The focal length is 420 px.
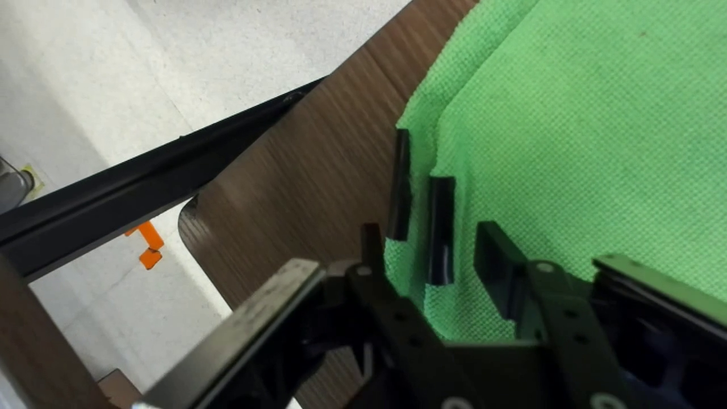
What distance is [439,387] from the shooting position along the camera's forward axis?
73mm

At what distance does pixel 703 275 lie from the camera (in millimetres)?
157

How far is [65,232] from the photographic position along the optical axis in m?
0.172

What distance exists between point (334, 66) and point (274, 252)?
728 mm

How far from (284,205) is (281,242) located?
0.063 ft

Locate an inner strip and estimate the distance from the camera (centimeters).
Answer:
[442, 233], 17.5 centimeters

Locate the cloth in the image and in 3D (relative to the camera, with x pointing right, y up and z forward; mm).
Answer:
(579, 142), at (85, 25, 163)

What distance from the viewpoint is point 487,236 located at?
15.3 cm

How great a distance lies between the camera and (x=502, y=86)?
0.167 meters

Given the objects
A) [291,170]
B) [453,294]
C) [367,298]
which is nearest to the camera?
[367,298]

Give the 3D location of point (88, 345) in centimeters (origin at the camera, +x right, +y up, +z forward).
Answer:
(-88.8, -45.6, 135.3)

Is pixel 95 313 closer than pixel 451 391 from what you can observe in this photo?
No

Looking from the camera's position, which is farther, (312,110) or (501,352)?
(312,110)

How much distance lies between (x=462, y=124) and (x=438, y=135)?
1.1 centimetres

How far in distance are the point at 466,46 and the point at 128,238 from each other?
128.5cm

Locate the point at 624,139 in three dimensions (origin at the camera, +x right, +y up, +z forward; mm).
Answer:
(99, 25, 158)

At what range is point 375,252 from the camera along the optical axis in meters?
0.134

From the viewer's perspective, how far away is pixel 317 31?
86.5cm

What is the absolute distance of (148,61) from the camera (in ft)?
3.241

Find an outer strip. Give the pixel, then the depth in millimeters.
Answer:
[400, 187], 179 millimeters
